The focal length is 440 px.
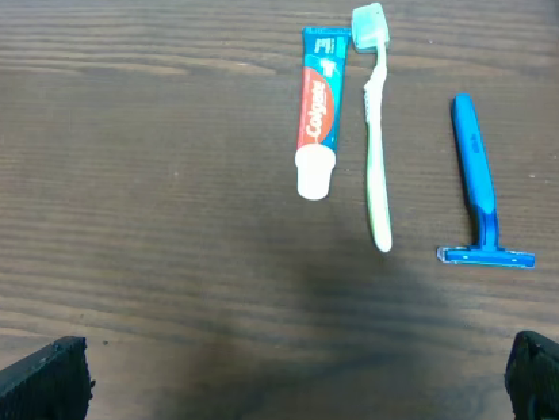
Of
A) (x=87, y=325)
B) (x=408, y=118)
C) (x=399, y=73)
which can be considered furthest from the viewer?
(x=399, y=73)

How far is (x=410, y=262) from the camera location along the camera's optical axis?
0.709 ft

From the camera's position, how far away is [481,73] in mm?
285

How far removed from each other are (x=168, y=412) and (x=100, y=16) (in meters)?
0.30

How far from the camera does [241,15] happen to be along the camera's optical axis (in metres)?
0.33

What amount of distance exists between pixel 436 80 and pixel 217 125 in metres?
0.14

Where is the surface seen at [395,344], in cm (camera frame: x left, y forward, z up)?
(-5.2, 19.5, -6.0)

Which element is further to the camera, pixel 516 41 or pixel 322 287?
pixel 516 41

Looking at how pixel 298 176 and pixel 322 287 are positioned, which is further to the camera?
pixel 298 176

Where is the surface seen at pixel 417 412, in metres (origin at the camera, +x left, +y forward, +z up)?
(-0.057, 0.180, -0.083)

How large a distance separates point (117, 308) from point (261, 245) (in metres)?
0.08

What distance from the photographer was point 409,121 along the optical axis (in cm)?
26.5

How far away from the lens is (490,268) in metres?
0.21

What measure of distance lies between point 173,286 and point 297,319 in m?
0.06

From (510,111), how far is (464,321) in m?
0.14

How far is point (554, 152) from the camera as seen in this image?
24.7cm

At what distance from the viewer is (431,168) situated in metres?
0.25

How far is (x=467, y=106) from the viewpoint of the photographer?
0.25 metres

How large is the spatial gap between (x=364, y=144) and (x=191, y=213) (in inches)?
4.23

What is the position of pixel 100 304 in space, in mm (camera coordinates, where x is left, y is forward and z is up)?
(86, 213, -45)

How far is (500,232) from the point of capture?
0.22 meters

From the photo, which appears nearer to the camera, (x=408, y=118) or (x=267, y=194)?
(x=267, y=194)

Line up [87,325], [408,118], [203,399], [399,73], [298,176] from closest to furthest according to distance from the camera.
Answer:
[203,399], [87,325], [298,176], [408,118], [399,73]
